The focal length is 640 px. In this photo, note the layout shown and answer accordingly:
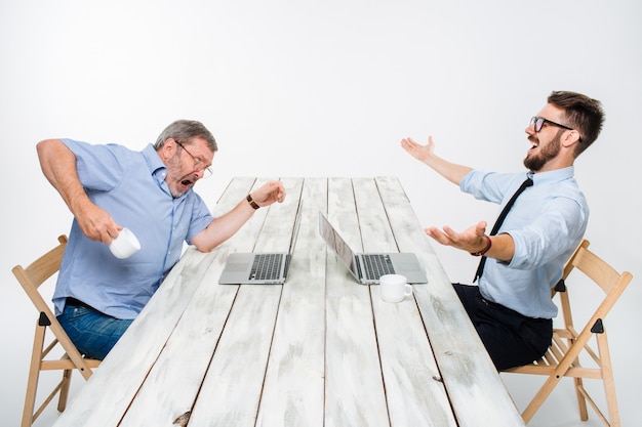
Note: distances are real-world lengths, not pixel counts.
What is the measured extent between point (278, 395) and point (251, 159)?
155 inches

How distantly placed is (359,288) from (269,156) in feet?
10.9

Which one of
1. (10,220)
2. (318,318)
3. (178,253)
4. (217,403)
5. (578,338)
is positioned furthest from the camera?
(10,220)

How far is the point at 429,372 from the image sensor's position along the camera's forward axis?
1.63m

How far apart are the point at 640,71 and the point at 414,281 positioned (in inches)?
153

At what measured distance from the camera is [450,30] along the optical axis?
517cm

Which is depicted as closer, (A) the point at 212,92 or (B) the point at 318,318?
(B) the point at 318,318

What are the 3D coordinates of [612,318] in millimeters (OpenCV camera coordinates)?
(1678, 608, 3689)

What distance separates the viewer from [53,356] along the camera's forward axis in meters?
3.28

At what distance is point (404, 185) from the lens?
17.4ft

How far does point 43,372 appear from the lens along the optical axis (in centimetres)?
326

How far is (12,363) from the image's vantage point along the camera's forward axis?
3.23 meters

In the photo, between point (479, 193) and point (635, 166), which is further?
point (635, 166)

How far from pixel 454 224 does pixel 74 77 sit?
3354 millimetres

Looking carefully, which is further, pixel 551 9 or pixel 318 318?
pixel 551 9

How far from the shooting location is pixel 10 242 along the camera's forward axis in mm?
4449

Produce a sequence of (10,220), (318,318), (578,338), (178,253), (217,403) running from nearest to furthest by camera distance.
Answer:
(217,403) → (318,318) → (578,338) → (178,253) → (10,220)

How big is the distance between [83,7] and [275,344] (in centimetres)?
447

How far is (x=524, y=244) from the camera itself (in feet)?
6.51

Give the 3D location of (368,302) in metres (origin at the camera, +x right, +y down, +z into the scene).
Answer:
(0.15, 0.28, 2.02)

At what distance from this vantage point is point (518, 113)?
16.8ft

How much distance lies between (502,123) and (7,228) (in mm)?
3849

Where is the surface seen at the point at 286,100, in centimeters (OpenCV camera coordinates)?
(-28, -93, 530)
